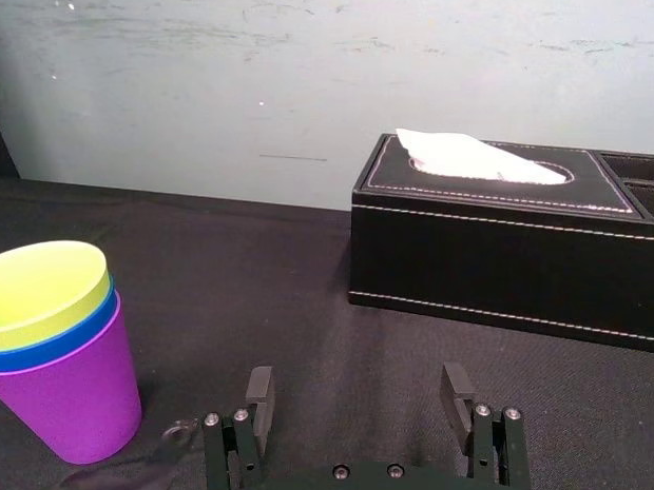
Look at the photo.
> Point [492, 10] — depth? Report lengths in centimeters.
I'd estimate 53.1cm.
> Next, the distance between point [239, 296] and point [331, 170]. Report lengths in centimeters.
Just about 42.1cm.
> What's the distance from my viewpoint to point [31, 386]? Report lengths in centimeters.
Maybe 16.8cm.
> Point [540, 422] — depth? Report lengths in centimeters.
Its depth is about 23.1cm.
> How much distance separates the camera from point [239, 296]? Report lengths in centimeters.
That's 32.9cm.
